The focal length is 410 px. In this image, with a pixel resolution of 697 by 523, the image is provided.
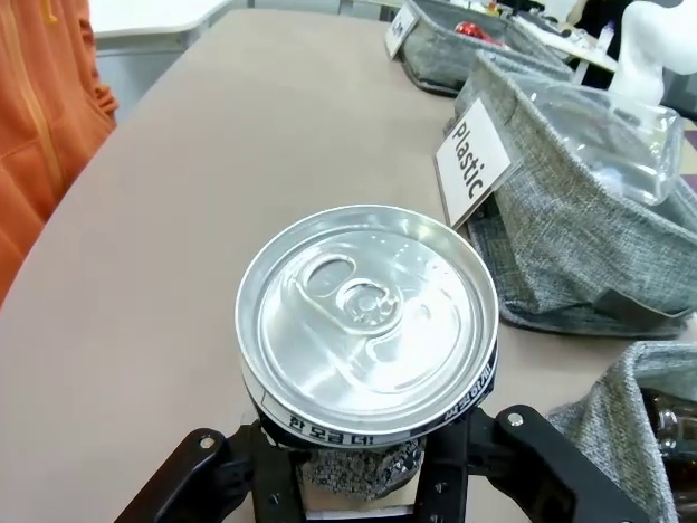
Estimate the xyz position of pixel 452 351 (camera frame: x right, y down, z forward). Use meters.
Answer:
(0.022, 0.019, 0.081)

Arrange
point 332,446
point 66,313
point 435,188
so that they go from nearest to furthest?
point 332,446 < point 66,313 < point 435,188

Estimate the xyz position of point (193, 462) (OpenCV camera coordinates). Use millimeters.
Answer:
(-38, 49, 86)

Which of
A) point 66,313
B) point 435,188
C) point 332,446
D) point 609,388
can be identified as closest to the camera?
point 332,446

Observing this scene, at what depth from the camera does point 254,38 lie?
565 mm

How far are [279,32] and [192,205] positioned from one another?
455mm

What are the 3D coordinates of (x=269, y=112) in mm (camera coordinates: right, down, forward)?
(-83, -158, 403)

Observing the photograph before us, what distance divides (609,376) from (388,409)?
0.15 meters

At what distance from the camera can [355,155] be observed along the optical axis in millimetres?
368

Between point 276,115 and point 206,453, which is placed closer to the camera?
point 206,453

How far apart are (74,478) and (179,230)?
0.595 ft

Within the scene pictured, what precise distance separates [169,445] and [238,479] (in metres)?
0.11

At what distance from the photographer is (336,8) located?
1393 millimetres

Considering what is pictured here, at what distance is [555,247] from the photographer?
0.735ft

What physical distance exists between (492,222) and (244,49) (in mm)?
448

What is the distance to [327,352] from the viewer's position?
81 mm

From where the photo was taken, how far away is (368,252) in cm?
9.1

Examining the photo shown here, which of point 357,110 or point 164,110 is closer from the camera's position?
point 164,110

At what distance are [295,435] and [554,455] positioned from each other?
0.06 meters

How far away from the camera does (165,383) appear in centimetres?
19.7

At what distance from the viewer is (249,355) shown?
80 mm

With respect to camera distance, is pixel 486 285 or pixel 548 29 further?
pixel 548 29

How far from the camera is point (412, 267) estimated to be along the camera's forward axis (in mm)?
90
